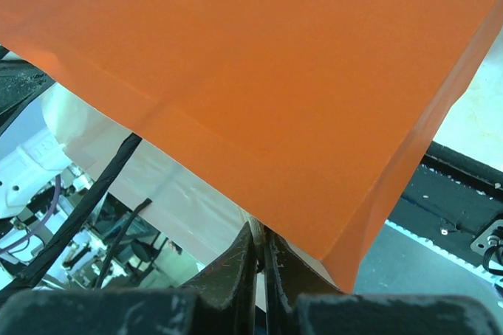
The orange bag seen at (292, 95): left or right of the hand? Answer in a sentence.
Relative to the gripper, the orange bag is on the right.

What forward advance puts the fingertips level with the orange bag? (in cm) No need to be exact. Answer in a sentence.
Along the gripper's pointing direction, the orange bag lies ahead of the fingertips by 1 centimeter.

